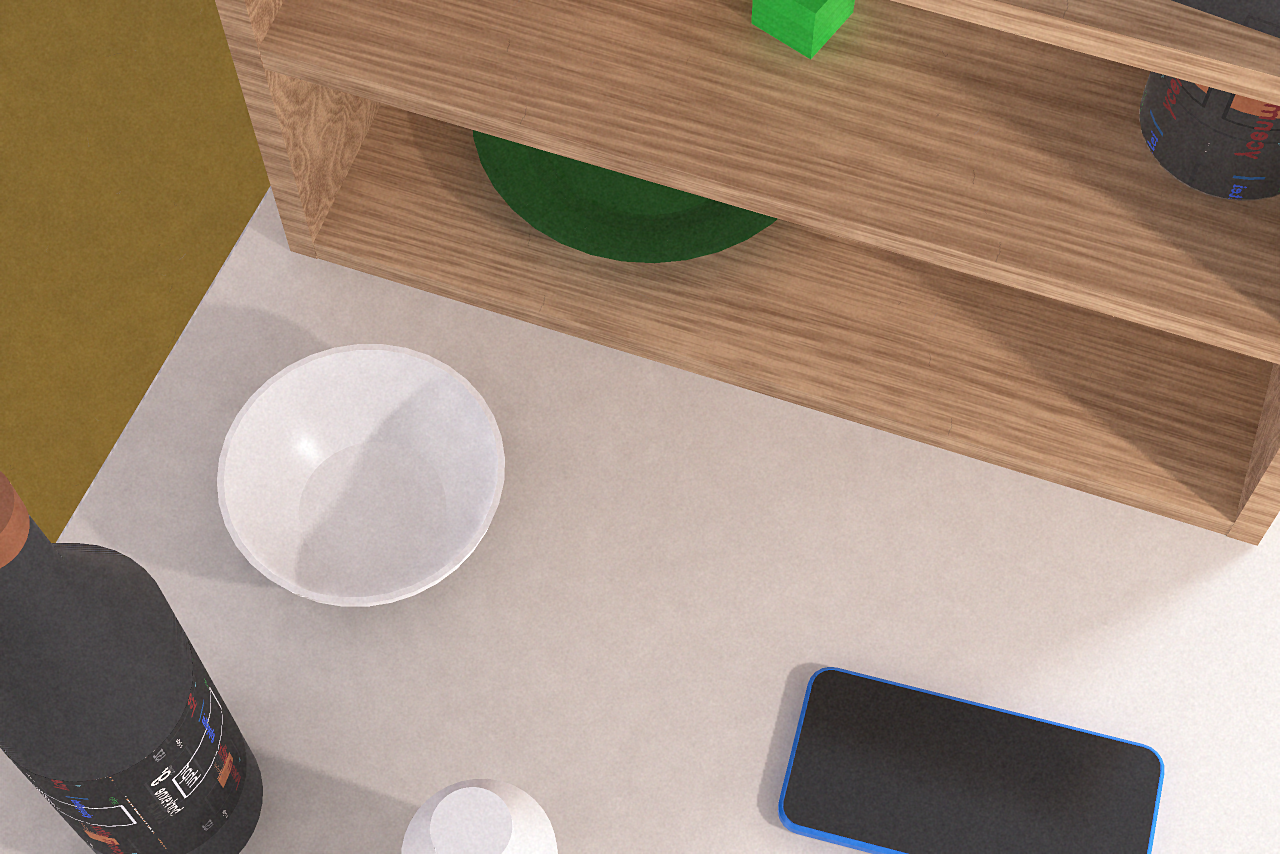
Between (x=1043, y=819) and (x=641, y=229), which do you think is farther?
(x=641, y=229)

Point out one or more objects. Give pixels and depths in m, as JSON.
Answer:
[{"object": "bowl", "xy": [361, 474], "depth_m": 0.957}]

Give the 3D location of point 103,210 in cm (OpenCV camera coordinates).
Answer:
(-46.4, -18.7, 181.7)

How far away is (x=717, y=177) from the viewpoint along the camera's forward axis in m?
0.834

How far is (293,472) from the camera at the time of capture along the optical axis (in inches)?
37.44

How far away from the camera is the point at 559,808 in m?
0.890

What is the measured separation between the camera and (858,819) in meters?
0.879

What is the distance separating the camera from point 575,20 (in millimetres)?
869

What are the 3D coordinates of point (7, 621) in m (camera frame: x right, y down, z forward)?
(-0.200, 0.062, 0.665)

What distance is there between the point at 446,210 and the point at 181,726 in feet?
1.103

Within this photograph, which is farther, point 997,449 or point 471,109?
point 997,449

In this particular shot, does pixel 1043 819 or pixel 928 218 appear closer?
pixel 928 218

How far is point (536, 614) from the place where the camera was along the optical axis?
930 mm

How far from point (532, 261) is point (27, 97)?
1.029 meters

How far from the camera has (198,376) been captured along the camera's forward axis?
3.230ft

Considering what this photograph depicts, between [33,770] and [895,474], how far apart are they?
40.8cm

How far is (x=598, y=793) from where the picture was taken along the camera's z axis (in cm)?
89.3

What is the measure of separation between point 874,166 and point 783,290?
0.158 meters
